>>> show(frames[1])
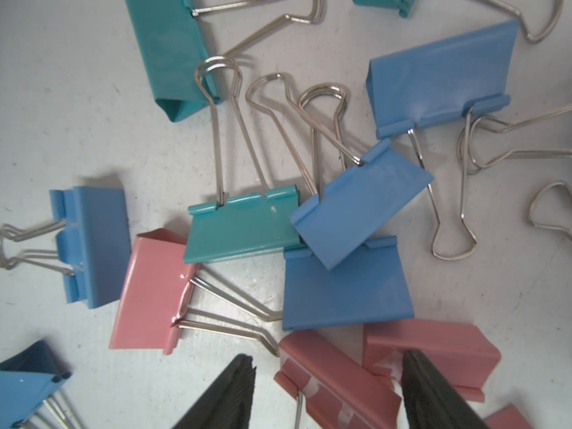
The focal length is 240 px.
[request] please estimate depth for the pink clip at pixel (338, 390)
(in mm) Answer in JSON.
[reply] {"result_mm": 86}
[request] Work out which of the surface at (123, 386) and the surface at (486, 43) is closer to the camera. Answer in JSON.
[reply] {"result": "surface at (486, 43)"}
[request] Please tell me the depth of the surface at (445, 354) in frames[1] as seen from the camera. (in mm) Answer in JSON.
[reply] {"result_mm": 82}
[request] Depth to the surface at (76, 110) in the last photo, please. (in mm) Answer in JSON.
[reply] {"result_mm": 127}
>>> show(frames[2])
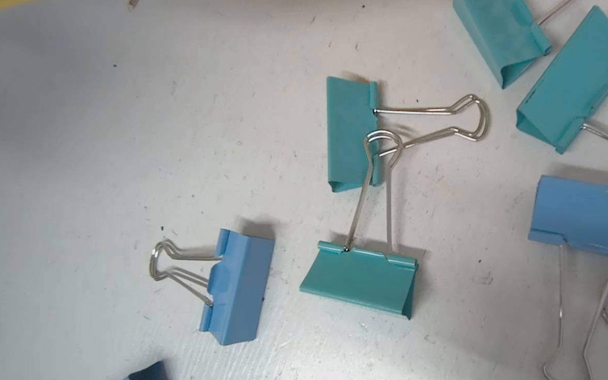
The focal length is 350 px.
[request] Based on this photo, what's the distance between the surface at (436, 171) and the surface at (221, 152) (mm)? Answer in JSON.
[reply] {"result_mm": 122}
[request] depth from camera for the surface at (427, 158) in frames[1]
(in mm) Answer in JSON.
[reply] {"result_mm": 94}
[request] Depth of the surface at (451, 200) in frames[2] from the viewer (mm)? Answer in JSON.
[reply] {"result_mm": 146}
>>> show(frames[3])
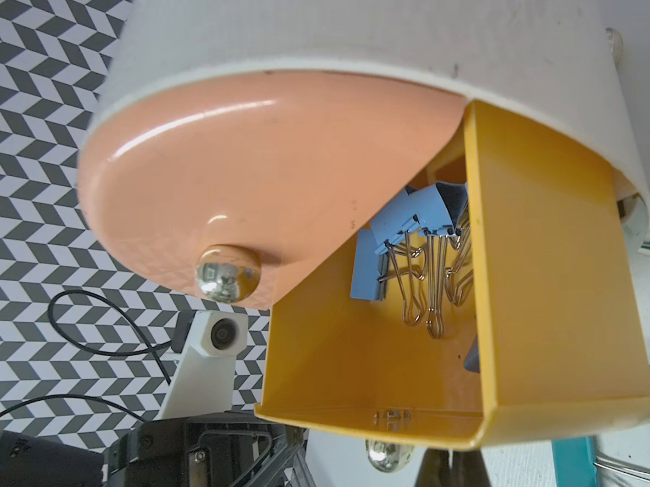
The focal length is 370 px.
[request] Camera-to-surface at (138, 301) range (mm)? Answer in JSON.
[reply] {"result_mm": 658}
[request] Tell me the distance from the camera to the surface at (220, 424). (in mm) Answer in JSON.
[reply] {"result_mm": 258}
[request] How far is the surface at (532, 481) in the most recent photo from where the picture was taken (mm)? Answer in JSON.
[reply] {"result_mm": 219}
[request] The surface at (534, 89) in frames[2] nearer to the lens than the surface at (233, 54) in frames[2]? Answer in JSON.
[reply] {"result": true}
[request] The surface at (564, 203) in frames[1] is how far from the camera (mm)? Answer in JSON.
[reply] {"result_mm": 84}
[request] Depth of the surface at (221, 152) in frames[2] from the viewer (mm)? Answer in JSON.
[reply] {"result_mm": 215}
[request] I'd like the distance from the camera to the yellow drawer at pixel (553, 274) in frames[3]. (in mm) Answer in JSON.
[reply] {"result_mm": 80}
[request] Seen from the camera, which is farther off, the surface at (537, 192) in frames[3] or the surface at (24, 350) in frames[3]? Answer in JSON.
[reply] {"result": "surface at (24, 350) in frames[3]"}
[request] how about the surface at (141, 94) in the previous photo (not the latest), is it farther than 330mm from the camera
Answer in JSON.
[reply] {"result": false}
